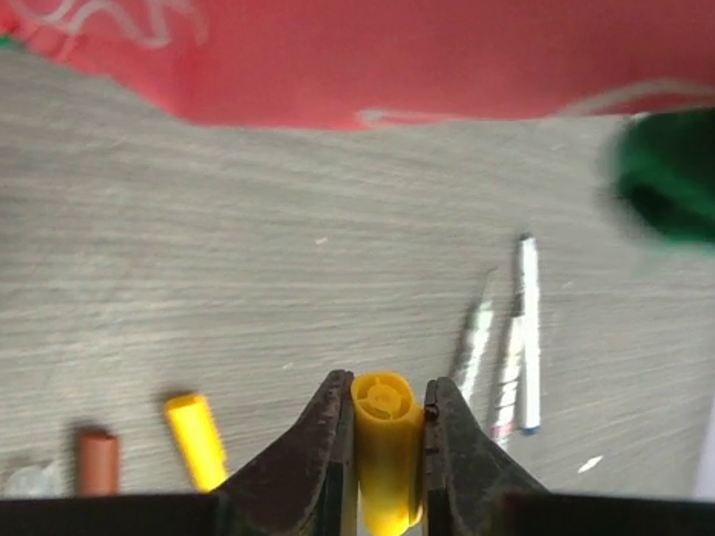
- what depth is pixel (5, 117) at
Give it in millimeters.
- 189 mm
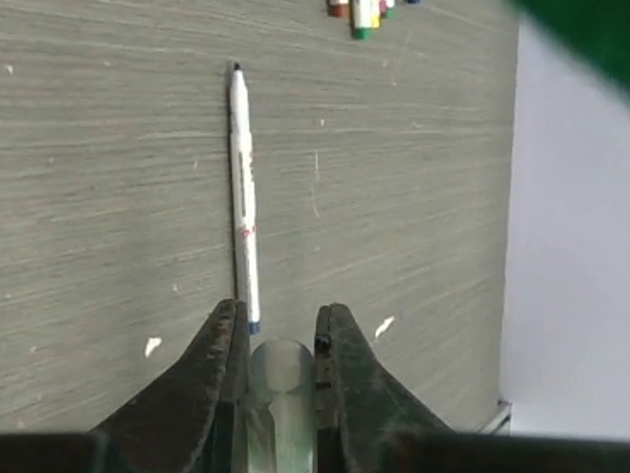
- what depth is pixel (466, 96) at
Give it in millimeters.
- 618 mm
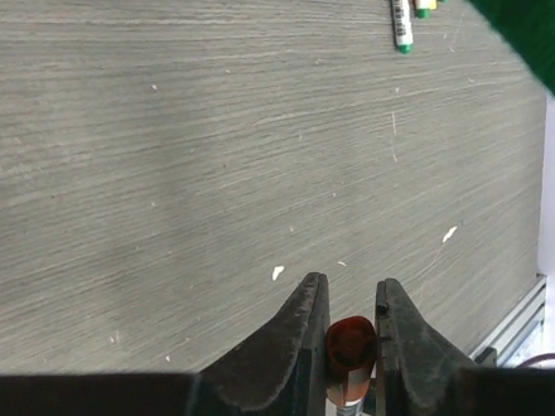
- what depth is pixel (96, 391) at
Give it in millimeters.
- 36 mm
